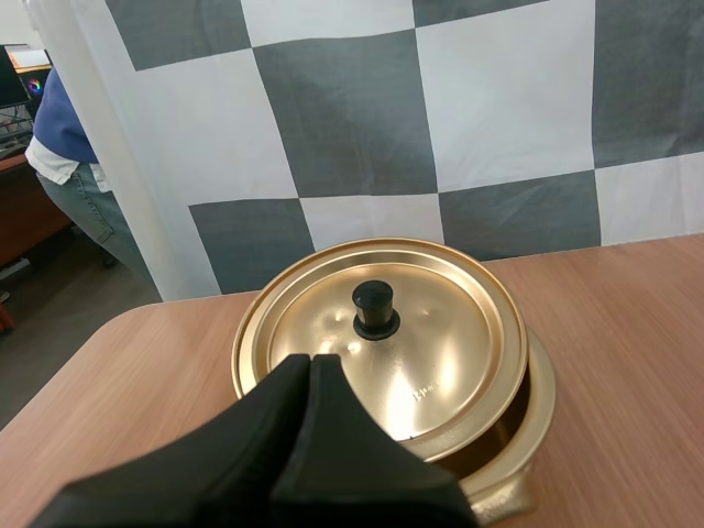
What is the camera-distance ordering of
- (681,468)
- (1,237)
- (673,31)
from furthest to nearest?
(1,237) > (673,31) > (681,468)

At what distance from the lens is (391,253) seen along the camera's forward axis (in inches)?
12.23

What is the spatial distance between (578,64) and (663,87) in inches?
3.22

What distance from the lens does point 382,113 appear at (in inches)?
16.56

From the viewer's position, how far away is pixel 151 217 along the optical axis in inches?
21.04

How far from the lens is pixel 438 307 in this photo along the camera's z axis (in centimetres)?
26.5

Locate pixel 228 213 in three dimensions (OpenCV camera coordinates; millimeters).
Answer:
(-162, -60, 526)

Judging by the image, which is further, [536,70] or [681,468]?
[536,70]

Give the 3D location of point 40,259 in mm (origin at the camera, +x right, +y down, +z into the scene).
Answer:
(-2254, -29, 2985)

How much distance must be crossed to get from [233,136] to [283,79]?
8.8 centimetres

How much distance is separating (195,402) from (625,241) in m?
0.435

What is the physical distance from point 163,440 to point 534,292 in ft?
1.078

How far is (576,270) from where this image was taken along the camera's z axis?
0.404m

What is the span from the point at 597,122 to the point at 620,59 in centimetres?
5.6

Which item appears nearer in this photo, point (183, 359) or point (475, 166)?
point (183, 359)

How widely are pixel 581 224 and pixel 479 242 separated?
103 mm

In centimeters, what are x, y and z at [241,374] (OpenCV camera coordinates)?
(-6.7, 6.3, 24.1)

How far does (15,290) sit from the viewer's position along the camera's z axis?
2.609 metres

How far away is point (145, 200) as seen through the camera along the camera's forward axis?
52.6 centimetres

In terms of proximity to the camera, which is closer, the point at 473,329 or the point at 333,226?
the point at 473,329

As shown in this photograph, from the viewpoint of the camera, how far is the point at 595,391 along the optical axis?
0.279 metres

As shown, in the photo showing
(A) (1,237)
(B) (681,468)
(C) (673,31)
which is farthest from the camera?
(A) (1,237)

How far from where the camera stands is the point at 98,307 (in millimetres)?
2190
